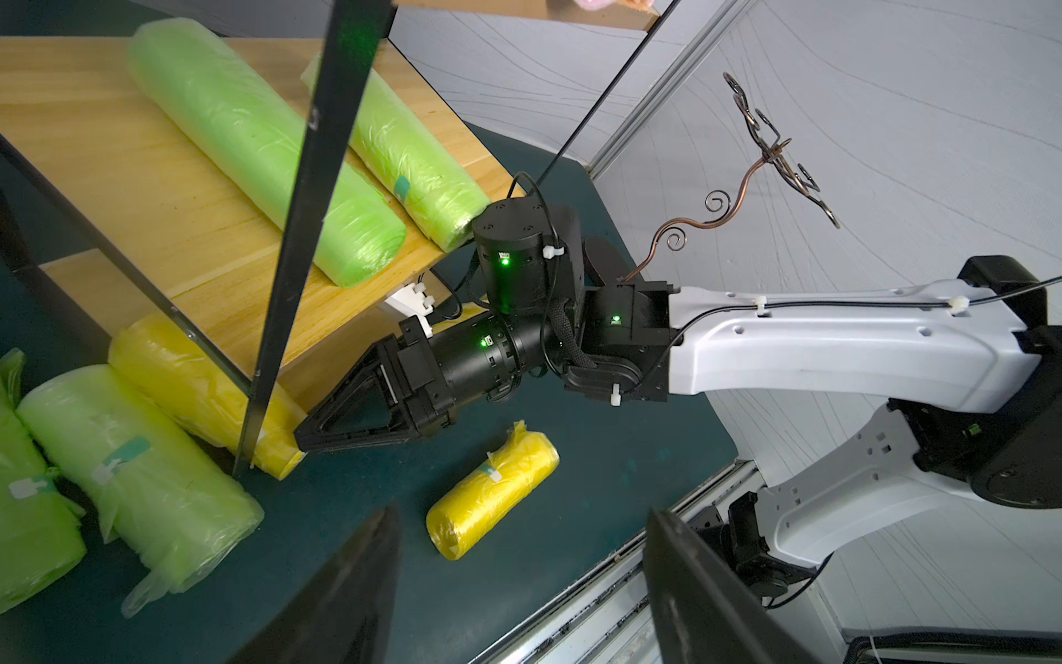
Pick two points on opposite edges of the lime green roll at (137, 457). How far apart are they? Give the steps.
Physical size ≈ 14.3 cm
Opposite edges: (90, 366), (201, 578)
Size in pixels = √((201 - 90)² + (578 - 366)²) = 239 px
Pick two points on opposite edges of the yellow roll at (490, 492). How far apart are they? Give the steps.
Physical size ≈ 4.7 cm
Opposite edges: (471, 473), (509, 510)
Size in pixels = √((509 - 471)² + (510 - 473)²) = 53 px
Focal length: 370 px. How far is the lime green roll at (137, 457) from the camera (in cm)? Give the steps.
Depth = focal length × physical size / size in pixels = 370 × 14.3 / 239 = 22.1 cm
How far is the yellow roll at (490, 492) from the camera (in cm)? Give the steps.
Depth = focal length × physical size / size in pixels = 370 × 4.7 / 53 = 32.8 cm
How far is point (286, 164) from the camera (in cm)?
18.8
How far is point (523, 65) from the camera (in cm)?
70.0
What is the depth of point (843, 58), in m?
0.613
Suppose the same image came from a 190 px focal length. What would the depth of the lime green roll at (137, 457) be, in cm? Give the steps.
Depth = focal length × physical size / size in pixels = 190 × 14.3 / 239 = 11.4 cm
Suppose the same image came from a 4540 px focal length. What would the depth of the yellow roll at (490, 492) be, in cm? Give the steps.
Depth = focal length × physical size / size in pixels = 4540 × 4.7 / 53 = 402.6 cm
